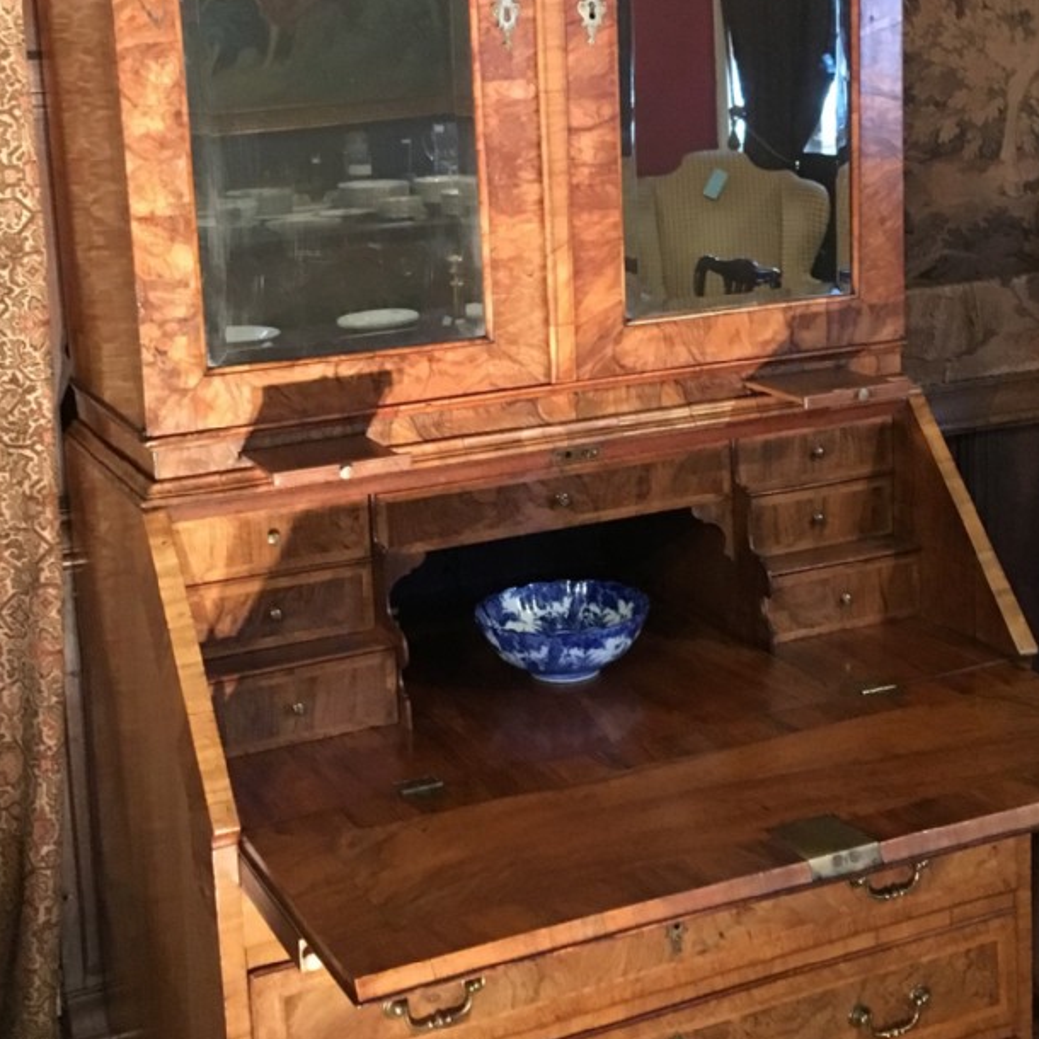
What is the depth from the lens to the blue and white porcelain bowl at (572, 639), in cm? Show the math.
Edge pixels: (474, 613), (649, 613)
Actual span parallel to the image plane ≈ 20.0 cm
Span in pixels = 649 - 474 = 175 px
Focal length ≈ 1830 px
Depth = focal length * actual span / span in pixels = 1830 * 20.0 / 175 = 209.1 cm
